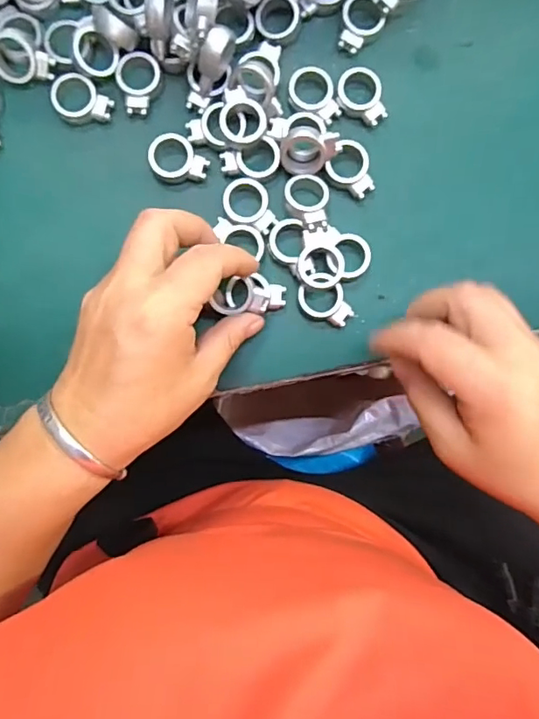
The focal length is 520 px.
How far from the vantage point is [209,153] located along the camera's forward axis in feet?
0.992

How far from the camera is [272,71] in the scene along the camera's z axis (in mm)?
299

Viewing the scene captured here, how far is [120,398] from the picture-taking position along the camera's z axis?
230mm

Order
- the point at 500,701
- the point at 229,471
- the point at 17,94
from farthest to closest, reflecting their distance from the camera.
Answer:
the point at 229,471 > the point at 17,94 > the point at 500,701

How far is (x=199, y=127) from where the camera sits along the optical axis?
0.980 ft

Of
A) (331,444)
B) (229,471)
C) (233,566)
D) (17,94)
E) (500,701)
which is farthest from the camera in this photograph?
(229,471)

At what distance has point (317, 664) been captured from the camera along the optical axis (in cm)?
20.4

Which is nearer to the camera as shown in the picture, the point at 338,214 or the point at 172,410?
the point at 172,410

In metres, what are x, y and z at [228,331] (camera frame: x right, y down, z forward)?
(-0.021, -0.014, 0.273)

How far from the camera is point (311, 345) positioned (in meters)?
0.307

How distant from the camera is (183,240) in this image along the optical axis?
0.256 m

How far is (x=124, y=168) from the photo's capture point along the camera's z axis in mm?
305

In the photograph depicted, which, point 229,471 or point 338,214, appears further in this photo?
point 229,471

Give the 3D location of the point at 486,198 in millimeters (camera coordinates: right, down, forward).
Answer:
(132, -98, 316)

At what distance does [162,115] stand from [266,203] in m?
0.082

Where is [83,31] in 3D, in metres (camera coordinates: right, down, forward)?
(-0.103, -0.182, 0.288)

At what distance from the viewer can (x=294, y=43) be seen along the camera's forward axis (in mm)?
309

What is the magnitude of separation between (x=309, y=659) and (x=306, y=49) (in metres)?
0.322

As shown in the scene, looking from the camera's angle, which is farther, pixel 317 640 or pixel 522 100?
pixel 522 100

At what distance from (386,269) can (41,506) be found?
22.3 centimetres

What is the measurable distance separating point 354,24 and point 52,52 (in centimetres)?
17.6

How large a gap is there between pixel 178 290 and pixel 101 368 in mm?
49

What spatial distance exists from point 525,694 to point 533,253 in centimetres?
23.3
